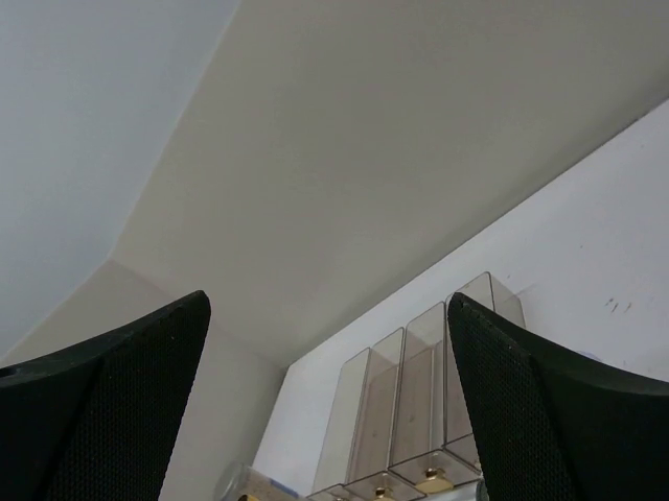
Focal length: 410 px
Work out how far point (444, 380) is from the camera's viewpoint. Roughly 54.5 cm from the viewpoint.
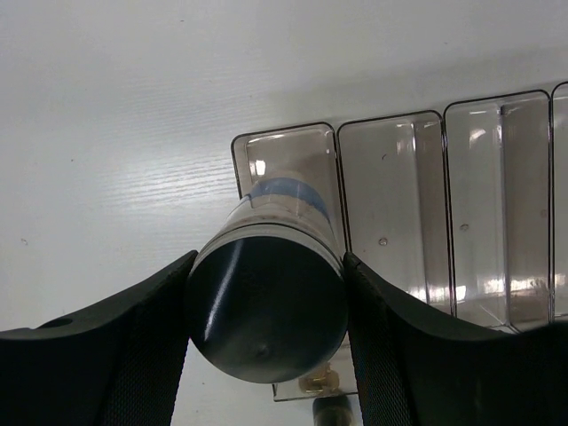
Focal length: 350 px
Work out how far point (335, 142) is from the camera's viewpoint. Roughly 31.7 cm from the viewpoint.
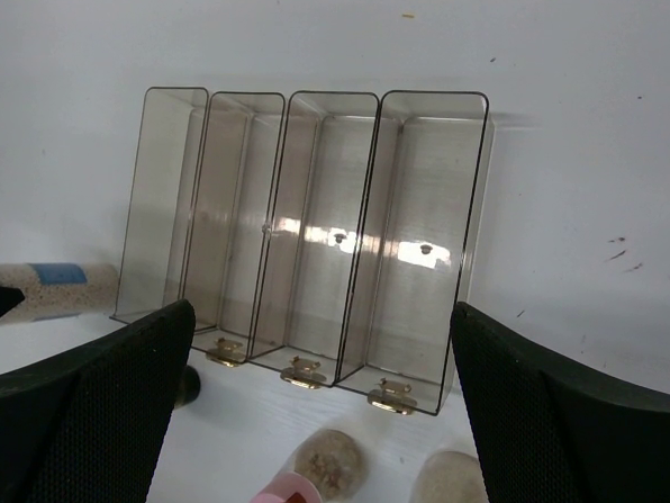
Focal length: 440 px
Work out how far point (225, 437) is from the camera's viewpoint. Roughly 44.8 cm from the viewpoint.
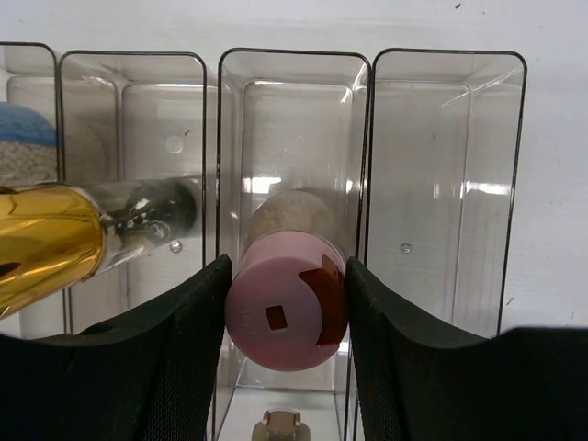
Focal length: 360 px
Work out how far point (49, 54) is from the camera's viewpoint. Roughly 23.8 cm from the viewpoint.
